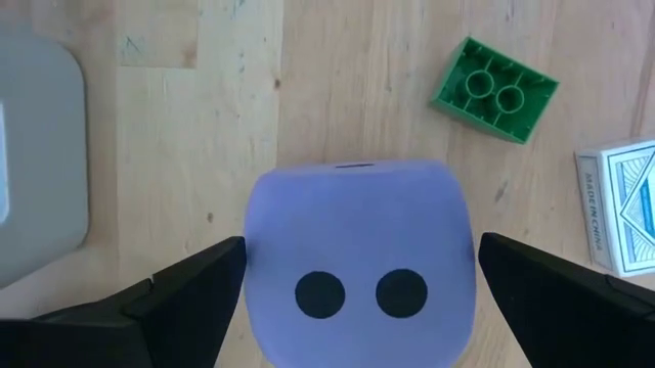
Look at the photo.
**Which side of the blue-backed card seen at <619, 204> would I tap, left or right as seen in the image, to move it closer to the green brick seen at <495, 91>?**
Right

**If a robot told to pick up whichever of the blue-backed card seen at <619, 204> or the purple die seen at <360, 260> is on the right grabbed the wrong one, which did it grab?**
The purple die

**If you stuck a marker halfway between the green brick seen at <495, 91> and the purple die seen at <360, 260>, which side of the marker would the purple die seen at <360, 260> be on, left or right?**
Left

**If the photo is cropped starting at the lower edge, would the blue-backed card seen at <619, 204> be removed before the purple die seen at <360, 260>?**
No

**If a cord tied at the lens exactly reached the purple die seen at <360, 260>, would it be too short for the green brick seen at <495, 91>?**
Yes

**In a depth map from this camera where larger values mean farther, would the purple die seen at <360, 260> have a smaller value than the green brick seen at <495, 91>?**
Yes

